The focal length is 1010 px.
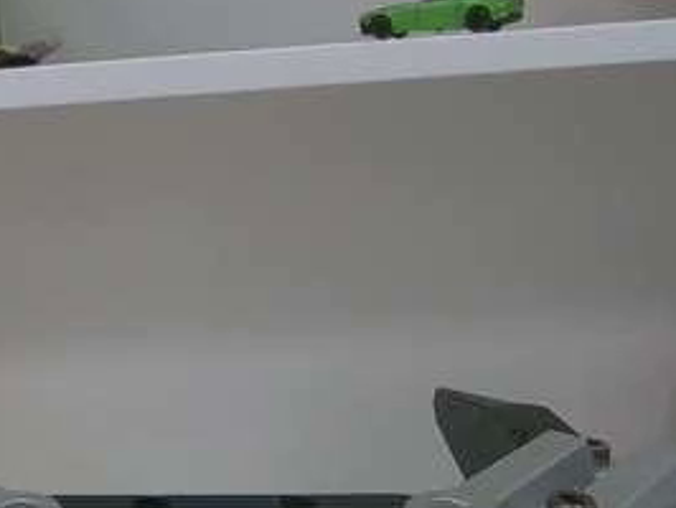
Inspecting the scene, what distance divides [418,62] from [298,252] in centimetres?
27.6

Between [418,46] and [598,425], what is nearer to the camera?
[418,46]

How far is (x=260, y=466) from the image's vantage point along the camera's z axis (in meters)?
0.74

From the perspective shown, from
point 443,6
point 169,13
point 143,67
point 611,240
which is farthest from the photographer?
point 611,240

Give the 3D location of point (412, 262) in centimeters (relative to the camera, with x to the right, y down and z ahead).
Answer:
(5.0, 0.6, 73.1)

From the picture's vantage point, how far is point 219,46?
676mm

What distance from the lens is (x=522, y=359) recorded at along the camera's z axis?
2.489ft

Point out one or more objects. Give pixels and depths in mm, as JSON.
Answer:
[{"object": "toy car", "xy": [443, 11], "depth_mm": 508}]

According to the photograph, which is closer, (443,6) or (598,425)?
(443,6)

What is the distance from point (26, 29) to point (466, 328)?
37.5 centimetres

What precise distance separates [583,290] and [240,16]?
311 mm

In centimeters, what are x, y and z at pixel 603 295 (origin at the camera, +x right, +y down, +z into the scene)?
(18.3, 2.8, 75.9)

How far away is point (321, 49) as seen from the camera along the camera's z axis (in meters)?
0.46

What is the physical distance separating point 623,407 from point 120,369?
363mm

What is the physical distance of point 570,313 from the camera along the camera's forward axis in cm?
75.7

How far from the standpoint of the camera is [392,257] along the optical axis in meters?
0.73

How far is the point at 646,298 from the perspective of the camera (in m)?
0.76

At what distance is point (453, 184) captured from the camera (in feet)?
2.38
